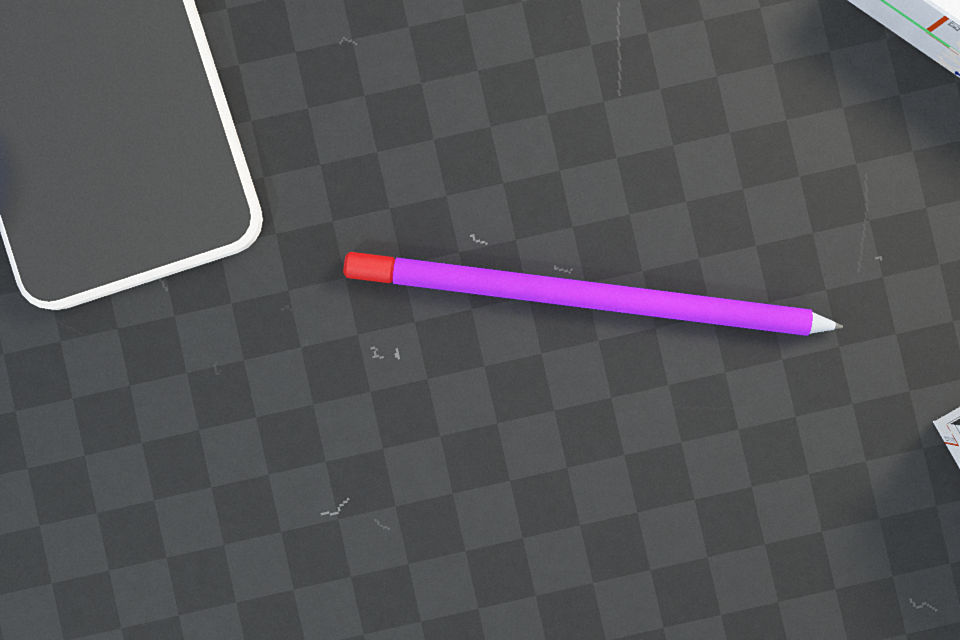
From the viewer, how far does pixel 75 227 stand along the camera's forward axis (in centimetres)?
32.9

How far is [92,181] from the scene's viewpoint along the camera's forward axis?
32.9 centimetres

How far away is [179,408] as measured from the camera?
1.101 ft

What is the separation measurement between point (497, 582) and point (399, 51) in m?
0.160

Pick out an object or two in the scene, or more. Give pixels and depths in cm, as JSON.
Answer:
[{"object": "pen", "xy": [585, 294], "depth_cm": 32.9}]

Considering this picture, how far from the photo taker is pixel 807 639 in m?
0.333

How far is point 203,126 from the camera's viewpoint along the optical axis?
0.330 metres

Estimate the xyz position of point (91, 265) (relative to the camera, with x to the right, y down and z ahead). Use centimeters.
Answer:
(-11.3, -1.6, 32.9)

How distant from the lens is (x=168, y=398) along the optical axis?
0.336 metres

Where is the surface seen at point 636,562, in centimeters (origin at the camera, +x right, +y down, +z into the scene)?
(4.6, 7.1, 33.4)

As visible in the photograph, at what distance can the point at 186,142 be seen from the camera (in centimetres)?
33.0

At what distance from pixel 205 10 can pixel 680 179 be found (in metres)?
0.151

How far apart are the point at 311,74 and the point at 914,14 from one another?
17.5cm

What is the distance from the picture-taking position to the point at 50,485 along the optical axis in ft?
1.099

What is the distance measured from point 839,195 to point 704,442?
0.084m
